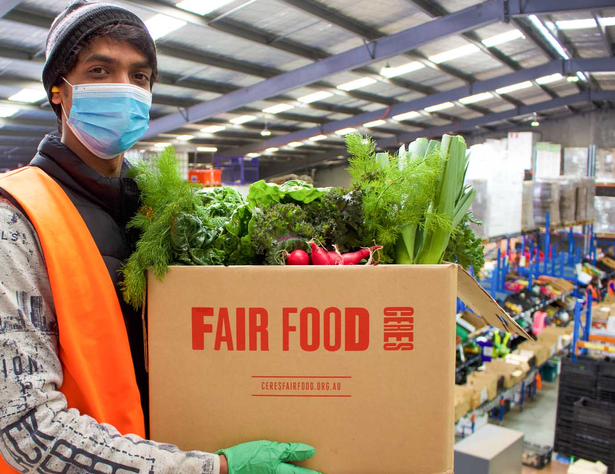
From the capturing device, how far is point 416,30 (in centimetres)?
768

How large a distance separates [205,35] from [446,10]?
11.0ft

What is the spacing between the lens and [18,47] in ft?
21.1

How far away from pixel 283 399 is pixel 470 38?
29.9ft

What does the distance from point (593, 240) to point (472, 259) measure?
1154 cm

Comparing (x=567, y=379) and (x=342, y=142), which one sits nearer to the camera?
(x=567, y=379)

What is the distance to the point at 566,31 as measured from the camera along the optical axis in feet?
31.4

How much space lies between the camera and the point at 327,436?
111cm

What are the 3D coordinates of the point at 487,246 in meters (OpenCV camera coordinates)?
(2.96, 0.15, 8.76)

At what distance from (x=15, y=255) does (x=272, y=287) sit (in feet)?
1.56

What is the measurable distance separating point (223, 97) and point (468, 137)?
12.7 meters

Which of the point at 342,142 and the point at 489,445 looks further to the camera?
the point at 342,142

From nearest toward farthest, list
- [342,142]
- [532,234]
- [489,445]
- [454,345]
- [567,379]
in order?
[454,345] → [489,445] → [567,379] → [532,234] → [342,142]

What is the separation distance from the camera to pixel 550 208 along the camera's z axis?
7829 mm

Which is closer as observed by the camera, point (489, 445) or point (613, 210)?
point (489, 445)

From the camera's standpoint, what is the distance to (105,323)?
3.40 feet

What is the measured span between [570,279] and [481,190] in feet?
14.1

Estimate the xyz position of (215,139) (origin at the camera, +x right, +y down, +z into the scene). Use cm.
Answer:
(-267, -282, 1527)

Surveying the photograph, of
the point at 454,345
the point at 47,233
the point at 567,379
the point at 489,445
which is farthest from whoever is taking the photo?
the point at 567,379

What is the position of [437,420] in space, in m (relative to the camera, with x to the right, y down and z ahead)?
(0.27, 0.38, 1.11)

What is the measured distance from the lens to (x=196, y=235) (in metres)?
1.09

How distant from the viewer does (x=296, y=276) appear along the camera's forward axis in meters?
1.06

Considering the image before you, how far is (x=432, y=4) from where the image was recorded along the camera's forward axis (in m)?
7.21
